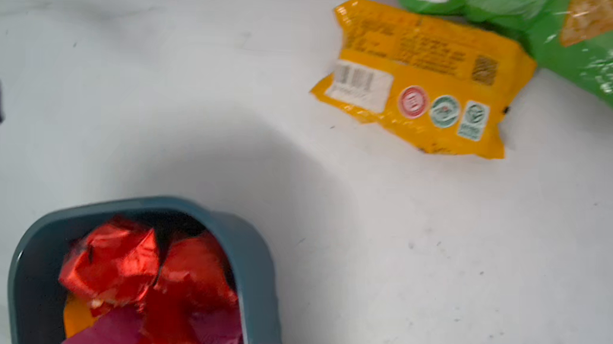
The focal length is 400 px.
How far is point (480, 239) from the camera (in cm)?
22.5
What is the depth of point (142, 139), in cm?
28.7
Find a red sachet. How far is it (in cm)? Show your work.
Pixel: (108, 272)
Endpoints: (99, 301), (126, 220)
Size in the image = √((126 - 99)² + (301 - 220)²) = 85 px
Actual size ≈ 4.8 cm
Distance from the camera = focal length × actual size / size in the image = 400 × 4.8 / 85 = 22.6 cm
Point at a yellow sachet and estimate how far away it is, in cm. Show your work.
Pixel: (429, 77)
Endpoints: (339, 57), (508, 106)
Size in the image = √((508 - 339)² + (106 - 57)²) = 176 px
Actual size ≈ 9.2 cm
Distance from the camera = focal length × actual size / size in the image = 400 × 9.2 / 176 = 20.9 cm
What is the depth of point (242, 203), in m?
0.27
